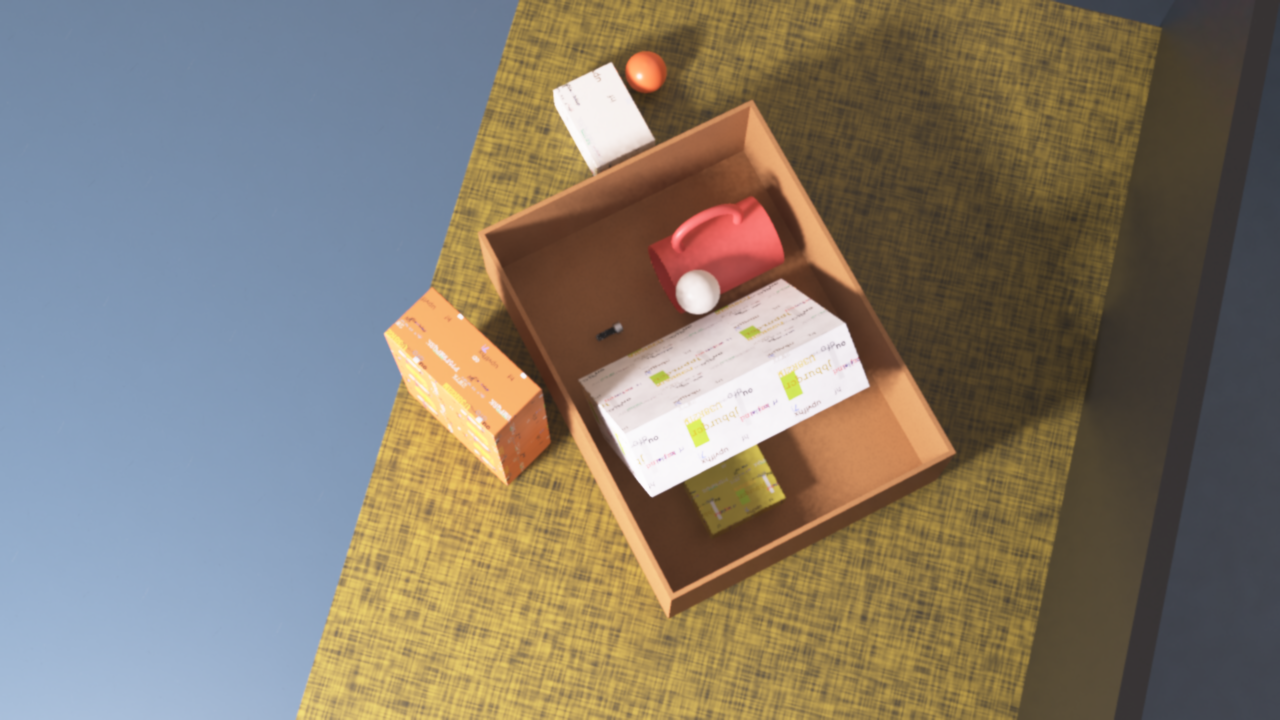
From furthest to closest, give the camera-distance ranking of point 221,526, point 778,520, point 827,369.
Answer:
point 221,526 → point 778,520 → point 827,369

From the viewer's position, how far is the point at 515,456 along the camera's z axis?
1840mm

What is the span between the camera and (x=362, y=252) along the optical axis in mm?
2803

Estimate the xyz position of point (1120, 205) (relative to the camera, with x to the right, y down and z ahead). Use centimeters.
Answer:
(49.6, -16.0, 199.5)

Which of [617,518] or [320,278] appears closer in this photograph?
[617,518]

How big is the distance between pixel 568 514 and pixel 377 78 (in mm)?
1173

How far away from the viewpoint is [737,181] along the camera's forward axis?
78.62 inches

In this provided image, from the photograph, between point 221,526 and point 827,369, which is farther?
point 221,526

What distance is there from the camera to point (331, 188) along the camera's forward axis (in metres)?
2.830

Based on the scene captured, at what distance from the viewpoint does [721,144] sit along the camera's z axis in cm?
195.5

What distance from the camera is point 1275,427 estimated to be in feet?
8.989

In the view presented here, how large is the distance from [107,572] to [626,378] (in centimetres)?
112.9

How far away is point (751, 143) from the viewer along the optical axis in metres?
1.961

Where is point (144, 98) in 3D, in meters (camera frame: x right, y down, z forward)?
(-0.735, -0.388, 2.866)

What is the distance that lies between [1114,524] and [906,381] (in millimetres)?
277

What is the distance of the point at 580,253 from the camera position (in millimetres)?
1975

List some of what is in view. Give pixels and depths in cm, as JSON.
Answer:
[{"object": "mug", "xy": [719, 247], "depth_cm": 189.8}]

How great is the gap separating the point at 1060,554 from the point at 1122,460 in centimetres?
20.9
